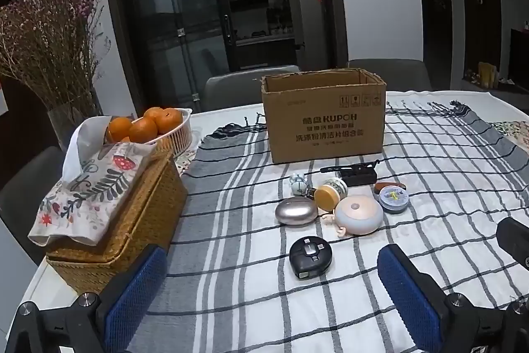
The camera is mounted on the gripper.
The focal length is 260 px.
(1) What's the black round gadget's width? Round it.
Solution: 5 cm
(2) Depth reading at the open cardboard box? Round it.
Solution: 45 cm
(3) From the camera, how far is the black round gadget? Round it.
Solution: 29 cm
